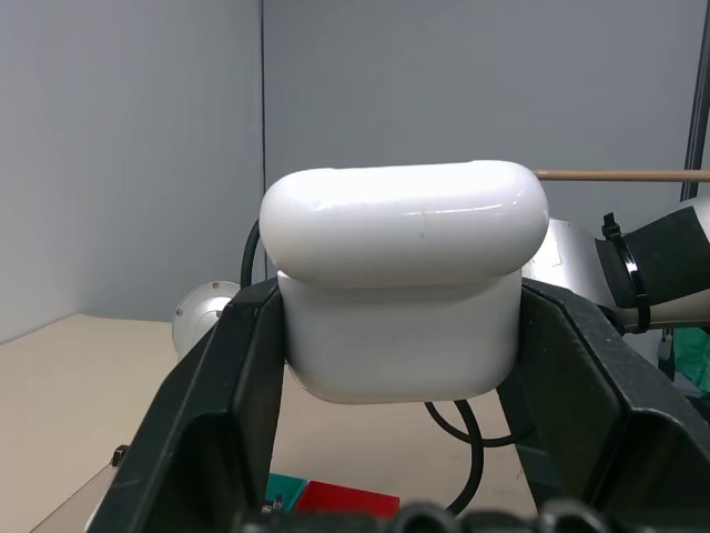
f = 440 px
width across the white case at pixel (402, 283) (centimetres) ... 5
